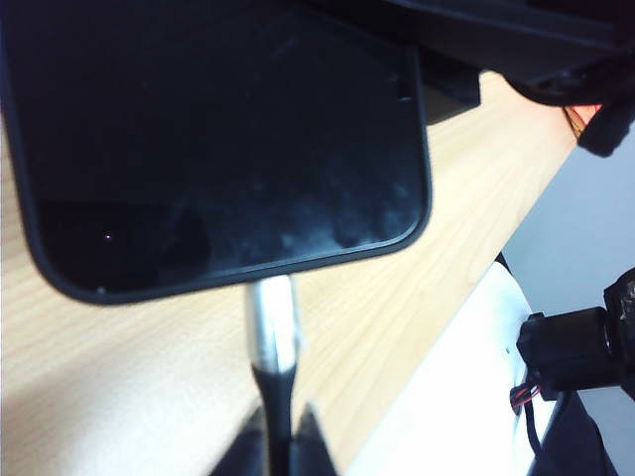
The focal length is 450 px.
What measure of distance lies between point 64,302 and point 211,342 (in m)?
0.054

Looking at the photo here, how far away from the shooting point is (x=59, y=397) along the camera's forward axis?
5.29 inches

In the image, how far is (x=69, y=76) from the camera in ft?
0.221

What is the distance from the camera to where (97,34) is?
6.9 centimetres

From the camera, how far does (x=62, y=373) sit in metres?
0.137

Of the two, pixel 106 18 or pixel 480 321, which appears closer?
pixel 106 18

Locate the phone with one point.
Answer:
(219, 139)

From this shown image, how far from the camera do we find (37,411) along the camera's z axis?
0.425 feet

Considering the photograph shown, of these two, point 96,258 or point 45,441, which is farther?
point 45,441

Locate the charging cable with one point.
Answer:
[273,328]

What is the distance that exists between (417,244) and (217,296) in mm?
166

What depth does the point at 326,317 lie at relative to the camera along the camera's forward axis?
225 mm

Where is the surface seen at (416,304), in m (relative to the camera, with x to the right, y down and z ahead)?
(0.057, 0.042, 0.286)

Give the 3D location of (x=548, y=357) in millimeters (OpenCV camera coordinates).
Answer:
(173, 92, 353)

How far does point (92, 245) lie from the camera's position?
6.9cm

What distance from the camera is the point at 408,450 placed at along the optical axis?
0.241 metres

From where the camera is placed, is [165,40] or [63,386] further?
[63,386]

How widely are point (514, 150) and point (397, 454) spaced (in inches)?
15.72

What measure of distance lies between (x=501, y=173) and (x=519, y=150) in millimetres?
86
